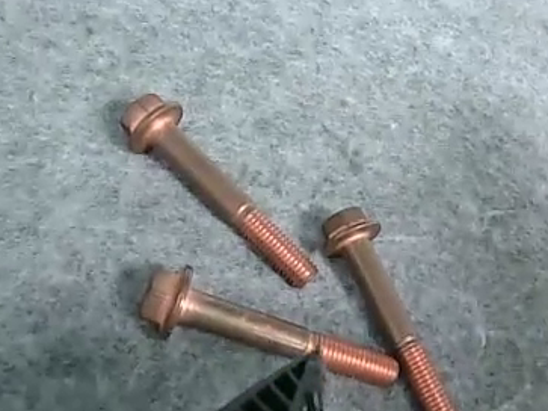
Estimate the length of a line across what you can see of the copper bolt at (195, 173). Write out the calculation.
Physical size ≈ 7.1 cm
Edge pixels: (133, 101), (288, 283)
Apparent size = √((288 − 133)² + (283 − 101)²) = 239 px
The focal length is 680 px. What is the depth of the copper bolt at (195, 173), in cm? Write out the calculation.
Distance from the camera = focal length × physical size ÷ apparent size = 680 × 7.1 ÷ 239 = 20.2 cm
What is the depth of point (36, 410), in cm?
16.1
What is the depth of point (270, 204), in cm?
22.3
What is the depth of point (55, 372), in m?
0.167
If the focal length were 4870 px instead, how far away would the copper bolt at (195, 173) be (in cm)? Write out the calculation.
Distance from the camera = focal length × physical size ÷ apparent size = 4870 × 7.1 ÷ 239 = 144.7 cm
